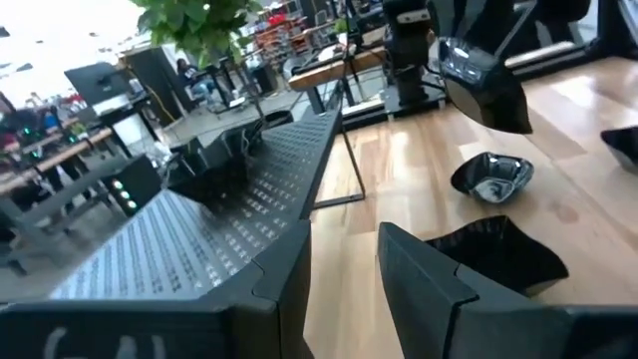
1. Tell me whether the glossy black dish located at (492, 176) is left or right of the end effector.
Right
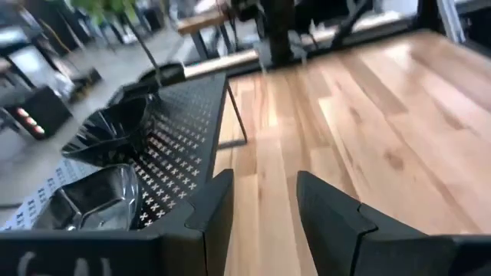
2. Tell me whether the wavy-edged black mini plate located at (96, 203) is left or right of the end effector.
Left
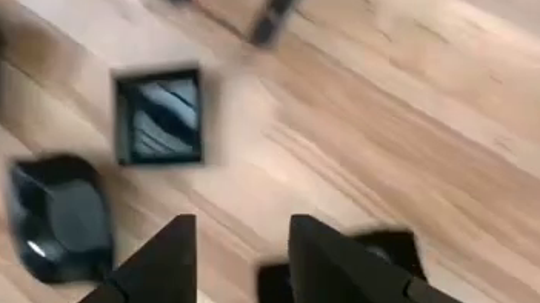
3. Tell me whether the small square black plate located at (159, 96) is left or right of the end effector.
Left
